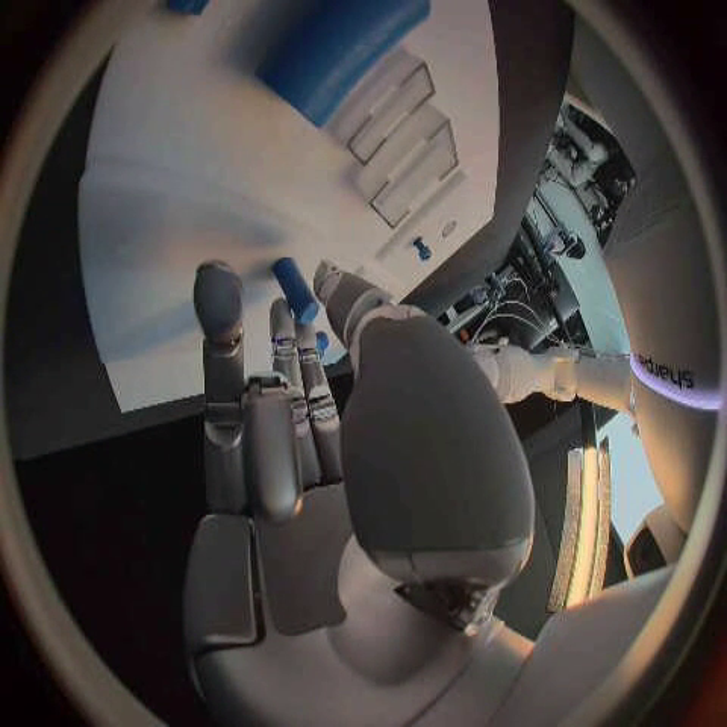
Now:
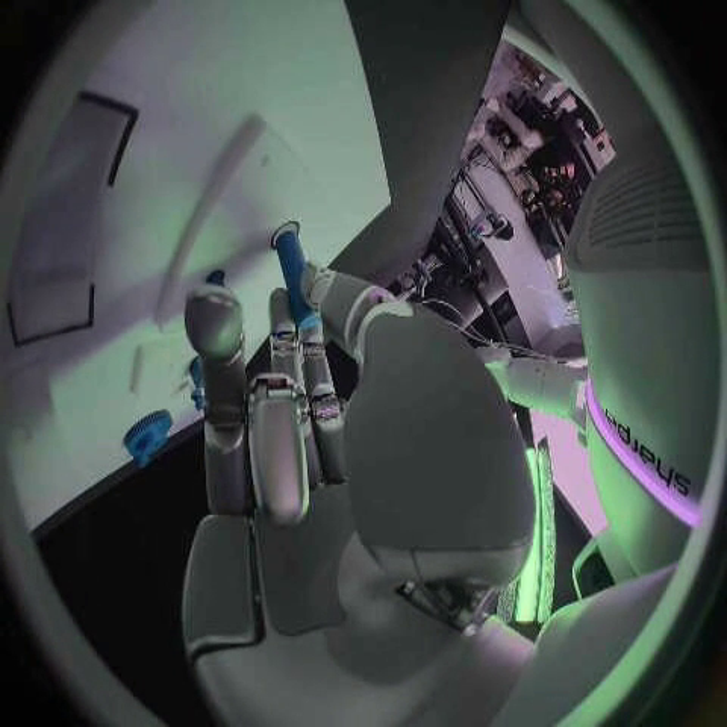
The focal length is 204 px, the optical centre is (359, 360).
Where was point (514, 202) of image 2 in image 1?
[584, 218]
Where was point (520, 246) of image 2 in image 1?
[592, 265]
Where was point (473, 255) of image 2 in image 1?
[546, 268]
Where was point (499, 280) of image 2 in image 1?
[571, 298]
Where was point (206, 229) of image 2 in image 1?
[429, 212]
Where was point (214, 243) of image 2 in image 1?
[427, 221]
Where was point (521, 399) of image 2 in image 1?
[586, 393]
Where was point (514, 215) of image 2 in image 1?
[584, 233]
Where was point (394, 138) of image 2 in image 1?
[501, 181]
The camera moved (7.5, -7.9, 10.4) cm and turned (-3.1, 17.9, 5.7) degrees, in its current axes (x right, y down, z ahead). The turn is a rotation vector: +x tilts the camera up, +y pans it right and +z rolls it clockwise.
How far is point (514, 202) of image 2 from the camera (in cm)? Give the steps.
Same point in image 1: (584, 218)
Lens distortion: too large to triangulate
Estimated depth: about 191.3 cm
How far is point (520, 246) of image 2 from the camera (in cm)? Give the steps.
Same point in image 1: (592, 265)
Lens distortion: too large to triangulate
Estimated depth: about 205.6 cm
